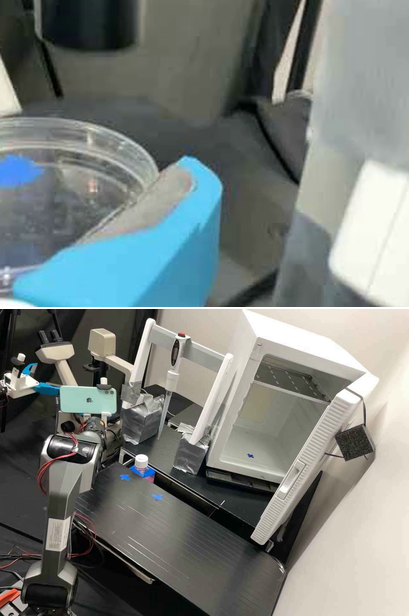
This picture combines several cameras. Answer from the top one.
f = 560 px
(1) please estimate depth for point <356, 244>
Solution: approx. 10.5 centimeters
(2) Please tell me the depth of point <385, 202> as seen from the camera.
Solution: approx. 10.1 centimeters
(3) depth of point <360, 103>
Solution: approx. 10.2 centimeters
(4) Does point <366, 85> appear deeper in the image than point <307, 206>? Write 1 for yes and 0 for no.
Solution: 0
